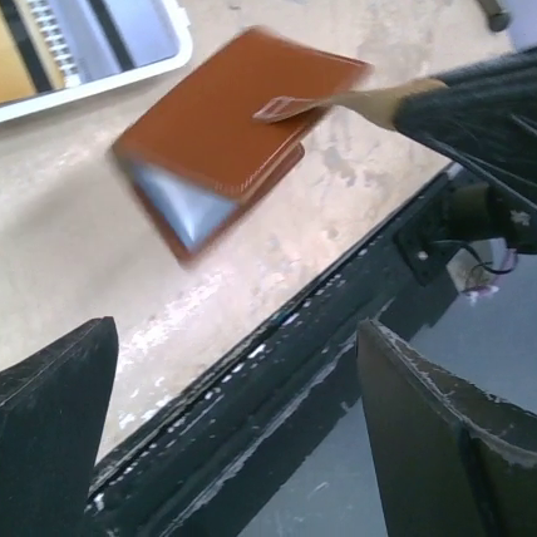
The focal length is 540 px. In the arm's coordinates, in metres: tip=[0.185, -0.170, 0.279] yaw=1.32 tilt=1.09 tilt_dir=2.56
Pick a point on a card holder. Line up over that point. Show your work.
Card holder: at (205, 157)
Spot straight below the gripper: (39, 322)
Gap right in the image ≈ 0.020 m
Gap up in the image ≈ 0.067 m
Image right, in the arm's axes = (cos(yaw), sin(yaw)) = (cos(1.32), sin(1.32)) = (0.248, 0.969)
Image up, in the arm's axes = (-sin(yaw), cos(yaw)) = (-0.969, 0.248)
Move = gap right * image right + gap up * image up = 0.020 * (0.248, 0.969) + 0.067 * (-0.969, 0.248) = (-0.060, 0.036) m
Target = tip + move = (0.185, -0.170) + (-0.060, 0.036) = (0.125, -0.134) m
Distance to move = sqrt((-0.060)^2 + 0.036^2) = 0.070 m
Lined up before moving (within 0.02 m)? 0.070 >= 0.02, so no
